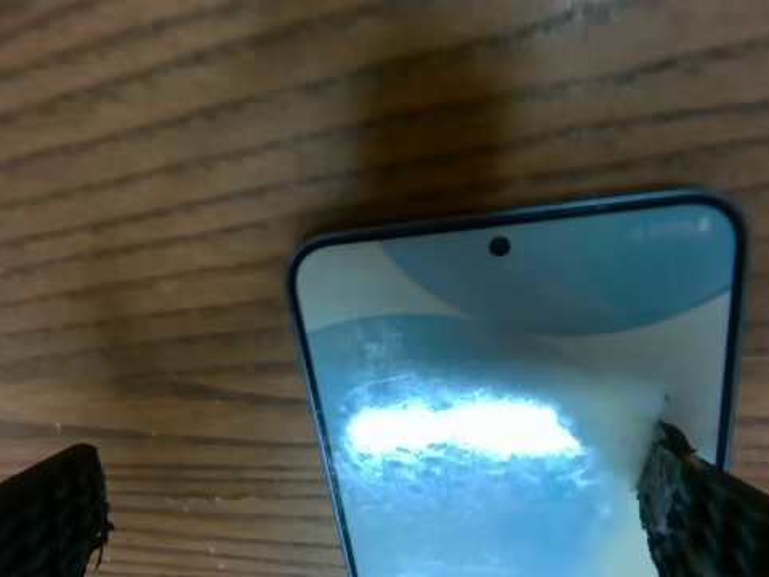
1. aim check on the phone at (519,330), tolerance 20mm
No
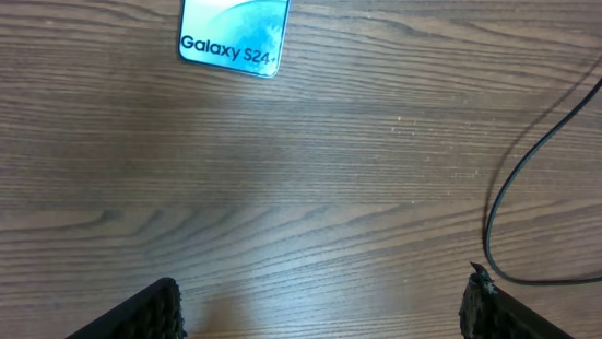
2. aim check on the phone, tolerance 40mm
No
